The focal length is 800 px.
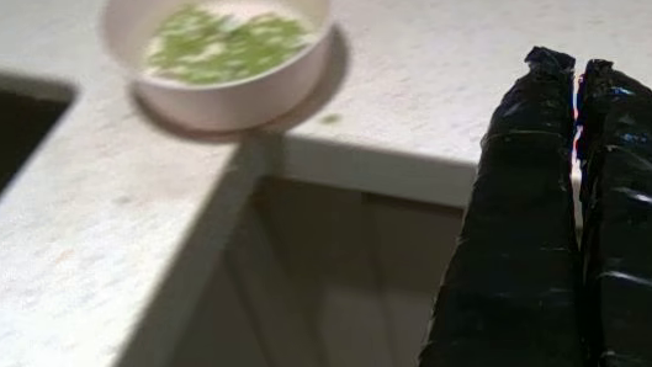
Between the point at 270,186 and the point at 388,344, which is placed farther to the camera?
the point at 388,344

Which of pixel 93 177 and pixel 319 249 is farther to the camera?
pixel 319 249

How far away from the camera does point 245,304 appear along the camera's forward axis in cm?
51.2

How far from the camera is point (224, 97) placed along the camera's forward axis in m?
0.40

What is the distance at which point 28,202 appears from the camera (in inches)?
16.67

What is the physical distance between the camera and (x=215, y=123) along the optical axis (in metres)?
0.42

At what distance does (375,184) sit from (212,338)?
5.02 inches

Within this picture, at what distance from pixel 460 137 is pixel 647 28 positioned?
14.0 cm

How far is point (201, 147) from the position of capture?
0.43 metres

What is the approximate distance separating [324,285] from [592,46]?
0.838 ft

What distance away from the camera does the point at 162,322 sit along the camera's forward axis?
388 mm

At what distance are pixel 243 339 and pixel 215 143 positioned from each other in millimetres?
143

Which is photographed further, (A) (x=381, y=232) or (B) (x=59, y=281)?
(A) (x=381, y=232)

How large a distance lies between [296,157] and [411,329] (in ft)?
0.69

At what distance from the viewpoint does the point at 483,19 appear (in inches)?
18.53

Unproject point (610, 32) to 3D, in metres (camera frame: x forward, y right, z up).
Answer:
(0.448, 0.166, 0.089)

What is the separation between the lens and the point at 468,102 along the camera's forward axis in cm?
42.7

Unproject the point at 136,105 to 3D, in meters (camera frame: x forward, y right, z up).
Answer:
(0.459, -0.099, 0.043)

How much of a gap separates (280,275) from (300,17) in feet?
0.59

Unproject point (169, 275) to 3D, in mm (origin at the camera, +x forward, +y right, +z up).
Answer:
(390, -69, -42)

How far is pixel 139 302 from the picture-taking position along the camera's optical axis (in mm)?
376
